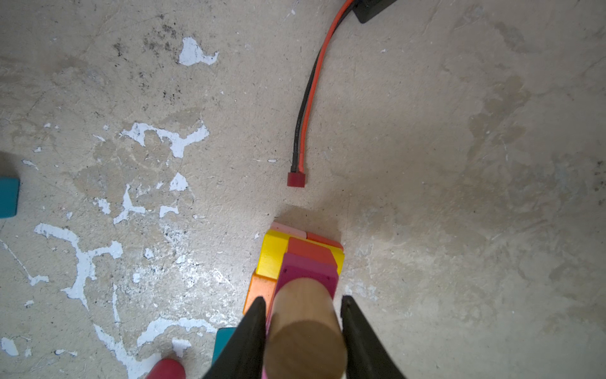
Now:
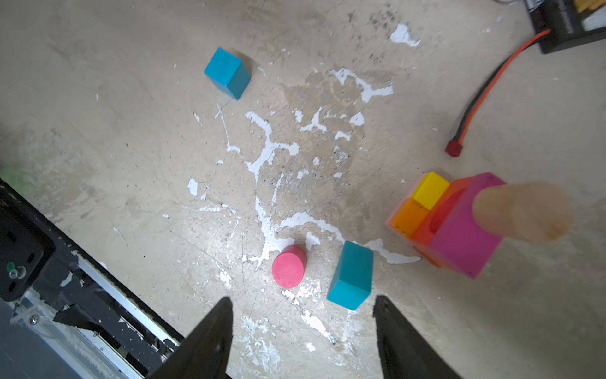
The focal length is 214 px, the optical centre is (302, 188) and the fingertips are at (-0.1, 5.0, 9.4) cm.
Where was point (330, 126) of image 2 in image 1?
[148, 204]
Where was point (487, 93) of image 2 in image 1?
[314, 95]
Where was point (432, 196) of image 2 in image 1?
[276, 262]
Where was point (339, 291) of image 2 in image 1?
out of view
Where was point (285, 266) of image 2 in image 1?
out of view
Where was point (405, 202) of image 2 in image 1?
[252, 276]
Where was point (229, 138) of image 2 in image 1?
[28, 268]
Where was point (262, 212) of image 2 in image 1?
[110, 339]
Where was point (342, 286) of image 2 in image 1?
out of view
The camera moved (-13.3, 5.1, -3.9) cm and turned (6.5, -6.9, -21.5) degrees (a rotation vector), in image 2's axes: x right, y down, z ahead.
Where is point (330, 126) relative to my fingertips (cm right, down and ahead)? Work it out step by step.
In image 1: (148, 204)
Lens distortion: small
Corrected for the turn = (148, 204) rotated by (-6.5, 6.9, 21.5) degrees = (184, 177)
Parallax in x = 184 − 330 = -146 px
Pixels from centre = 184 − 302 = -118 px
Depth = (focal length × move right − pixels from centre × move ahead) / parallax = (214 × (-13.3) − (-118) × (-3.9)) / (-146) = (-2846.2 − 460.2) / (-146) = -3306.4 / (-146) = 22.6 cm
Right of the camera ≈ 3.0 cm
Down from the camera ≈ -6.1 cm
From the fingertips = (right, down, depth) − fingertips = (3.0, -6.1, 22.6) − (-0.1, 5.0, 9.4) = (3.1, -11.1, 13.2) cm
Between the fingers? no
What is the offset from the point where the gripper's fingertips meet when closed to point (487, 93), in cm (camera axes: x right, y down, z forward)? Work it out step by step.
In image 1: (314, 95)
Lens distortion: small
Corrected for the turn = (314, 95) rotated by (-6.5, 6.9, 21.5) degrees = (367, 136)
Parallax in x = 367 − 487 = -120 px
Pixels from centre = 367 − 302 = 65 px
Depth = (focal length × move right − pixels from centre × move ahead) / parallax = (214 × (-13.3) − 65 × (-3.9)) / (-120) = (-2846.2 − (-253.5)) / (-120) = -2592.7 / (-120) = 21.6 cm
Right of the camera ≈ 18.7 cm
Down from the camera ≈ -9.1 cm
From the fingertips = (right, down, depth) − fingertips = (18.7, -9.1, 21.6) − (-0.1, 5.0, 9.4) = (18.8, -14.1, 12.2) cm
Between the fingers? no
